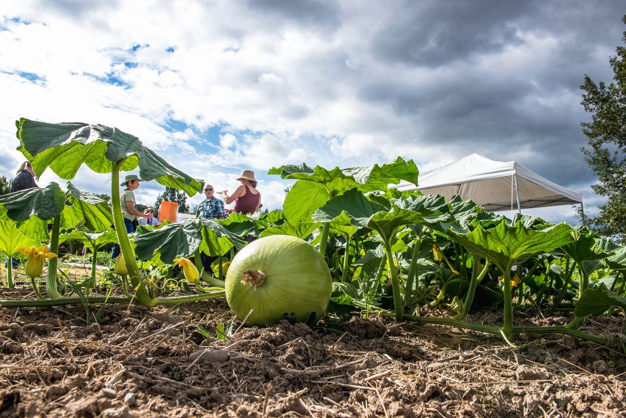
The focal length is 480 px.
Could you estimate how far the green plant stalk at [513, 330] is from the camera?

1.20 metres.

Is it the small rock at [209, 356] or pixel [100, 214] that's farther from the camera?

Pixel [100, 214].

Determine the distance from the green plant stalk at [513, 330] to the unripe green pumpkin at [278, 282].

0.60 metres.

